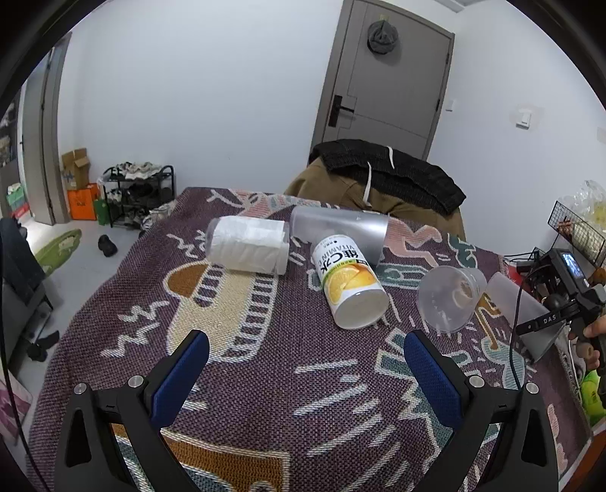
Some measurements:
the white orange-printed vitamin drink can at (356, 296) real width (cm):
5.8
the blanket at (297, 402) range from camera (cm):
17.5
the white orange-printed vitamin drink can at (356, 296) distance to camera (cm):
22.2
